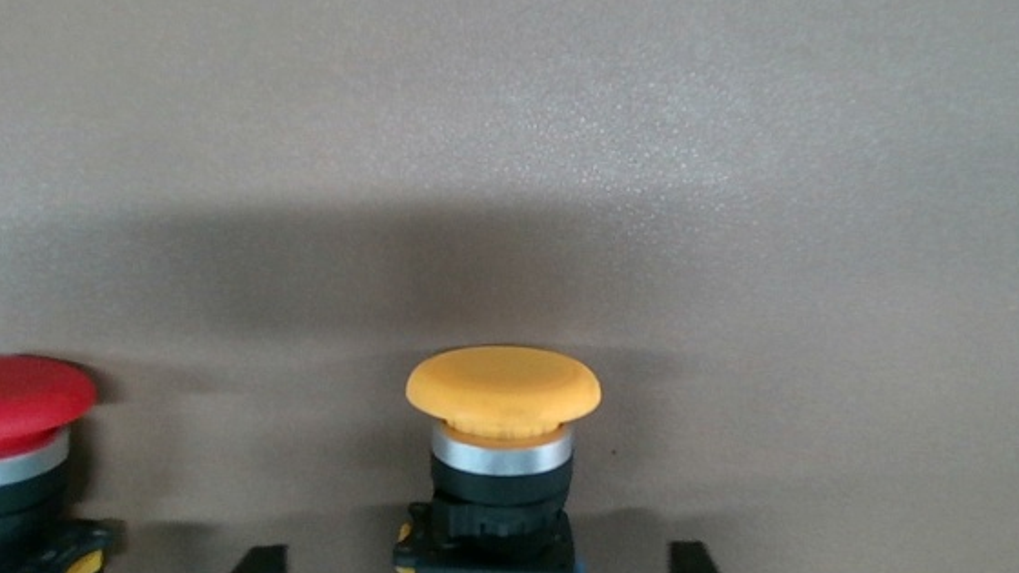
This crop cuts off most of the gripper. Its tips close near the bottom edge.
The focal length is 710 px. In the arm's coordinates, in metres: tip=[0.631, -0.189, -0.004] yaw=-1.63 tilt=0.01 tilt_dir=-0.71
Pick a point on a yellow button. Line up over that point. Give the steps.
Yellow button: pixel (503, 486)
Where the gripper would land: (478, 561)
Offset right in the image ≈ 0.006 m
Offset up in the image ≈ 0.026 m
Image right, in the arm's axes = (cos(yaw), sin(yaw)) = (cos(-1.63), sin(-1.63)) = (-0.059, -0.998)
Image up, in the arm's axes = (-sin(yaw), cos(yaw)) = (0.998, -0.059)
Move = offset right · image right + offset up · image up = 0.006 · (-0.059, -0.998) + 0.026 · (0.998, -0.059) = (0.026, -0.008) m
Goal = tip + move = (0.631, -0.189) + (0.026, -0.008) = (0.657, -0.197) m
Length of the move = √(0.026² + (-0.008)²) = 0.027 m
Lined up before the move (within 0.02 m)? 0.027 ≥ 0.02, so no
